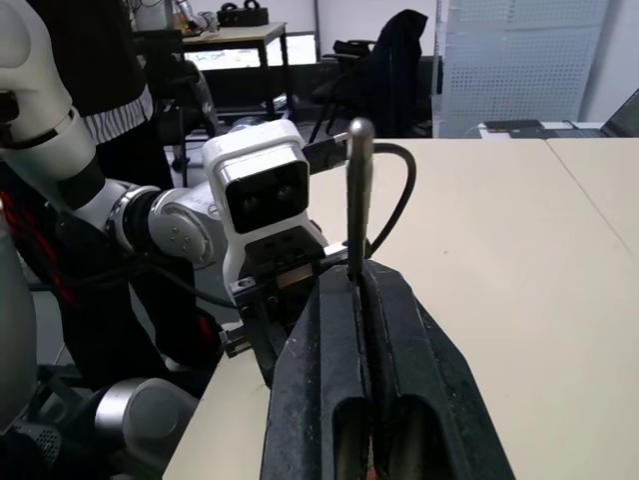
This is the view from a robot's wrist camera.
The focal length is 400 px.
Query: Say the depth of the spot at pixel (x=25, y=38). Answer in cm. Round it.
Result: 25 cm
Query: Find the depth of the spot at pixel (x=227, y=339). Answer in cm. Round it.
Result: 29 cm
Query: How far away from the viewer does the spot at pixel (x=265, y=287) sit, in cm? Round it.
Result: 21 cm
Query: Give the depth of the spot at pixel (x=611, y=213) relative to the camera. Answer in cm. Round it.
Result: 47 cm
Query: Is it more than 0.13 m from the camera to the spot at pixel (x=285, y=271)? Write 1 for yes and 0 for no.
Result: 1
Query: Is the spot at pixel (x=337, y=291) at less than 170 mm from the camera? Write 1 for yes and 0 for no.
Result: 1
